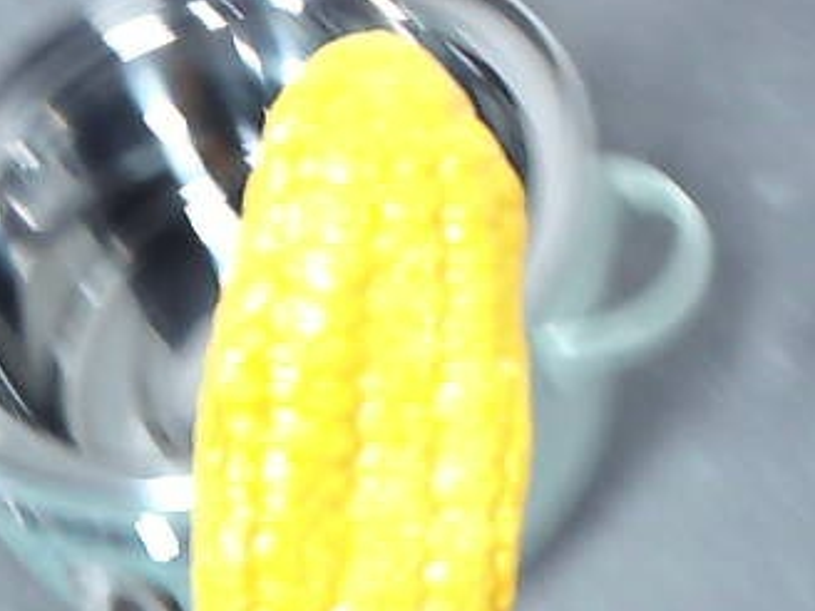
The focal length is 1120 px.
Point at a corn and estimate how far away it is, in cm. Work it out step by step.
Position in the image: (364, 388)
Opposite edges: (195, 541), (515, 555)
Size in the image = sqrt((515 - 195)^2 + (555 - 541)^2) = 320 px
Real size ≈ 3.2 cm
Depth = focal length * real size / size in the image = 1120 * 3.2 / 320 = 11.2 cm
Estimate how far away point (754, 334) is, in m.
0.455
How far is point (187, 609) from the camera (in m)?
0.350
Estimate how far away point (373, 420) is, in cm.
10.9
